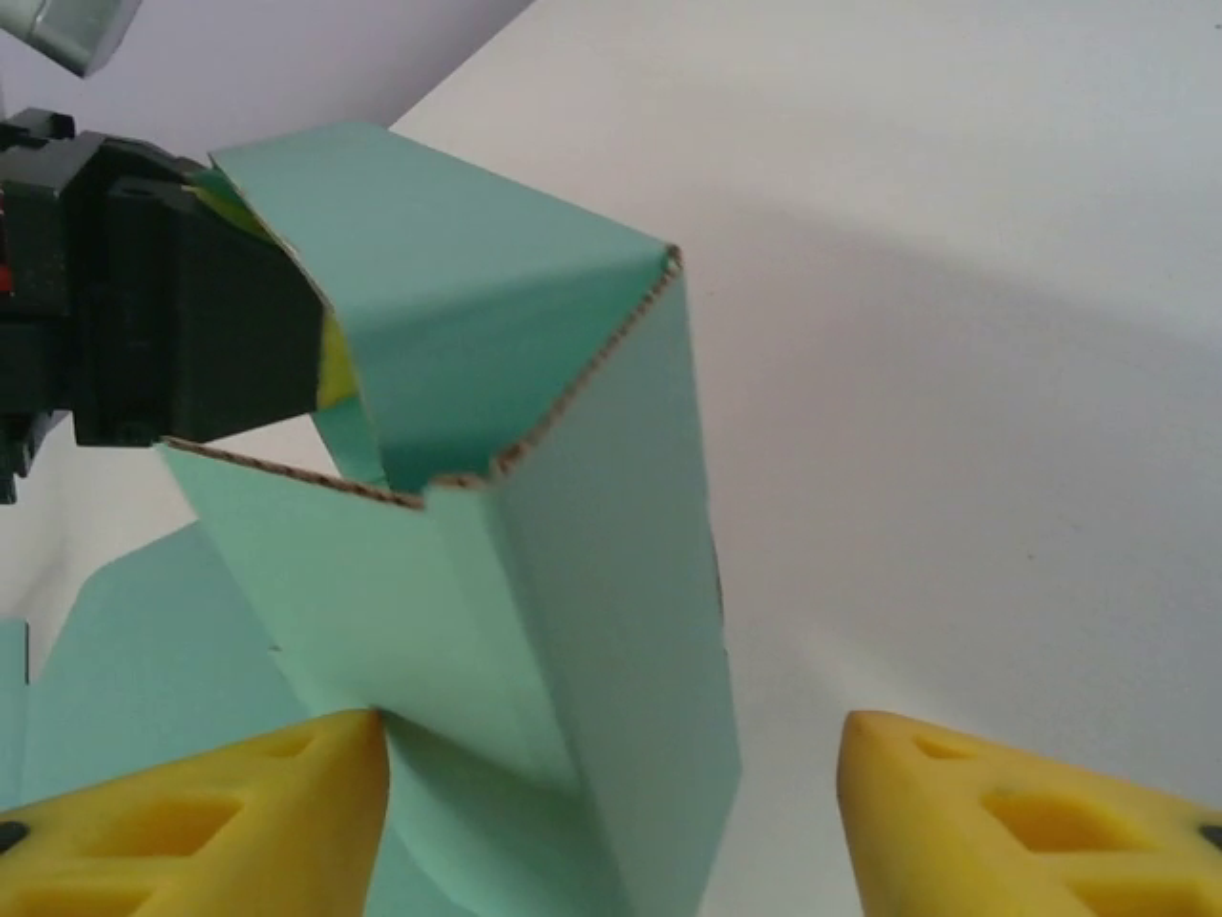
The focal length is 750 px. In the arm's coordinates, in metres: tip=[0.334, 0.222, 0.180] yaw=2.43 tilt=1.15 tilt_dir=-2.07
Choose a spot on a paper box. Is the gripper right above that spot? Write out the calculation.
Paper box: at (499, 583)
Going straight down, the gripper lands at: (622, 741)
Error right in the picture ≈ 0.007 m (measured parallel to the ground, though from here the point appears left of the landing spot)
Error up in the picture ≈ 0.001 m
Picture right, in the arm's axes = (cos(yaw), sin(yaw)) = (cos(2.43), sin(2.43)) = (-0.757, 0.653)
Picture up, in the arm's axes = (-sin(yaw), cos(yaw)) = (-0.653, -0.757)
Move = error right × picture right + error up × picture up = 0.007 × (-0.757, 0.653) + 0.001 × (-0.653, -0.757) = (-0.006, 0.004) m
New position = tip + move = (0.334, 0.222) + (-0.006, 0.004) = (0.328, 0.226) m
Length of the move = √((-0.006)² + 0.004²) = 0.007 m
Lined up (within 0.02 m)? 0.007 < 0.02, so yes
